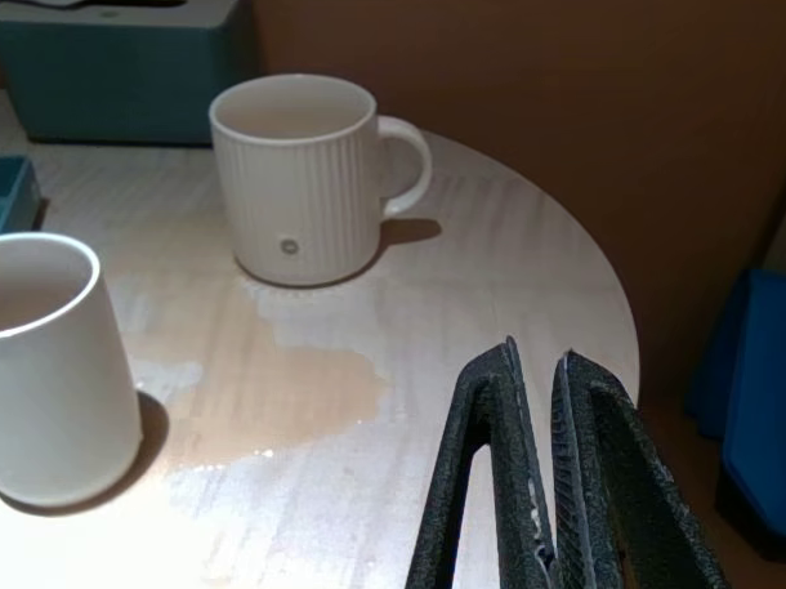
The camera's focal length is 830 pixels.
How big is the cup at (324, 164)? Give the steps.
Real size ≈ 12.7 cm
Endpoints: (307, 75), (346, 276)
Apparent size = sqrt((346 - 307)^2 + (276 - 75)^2) = 205 px
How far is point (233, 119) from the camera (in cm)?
49.8
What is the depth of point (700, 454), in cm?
85.6
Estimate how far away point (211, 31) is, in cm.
58.4
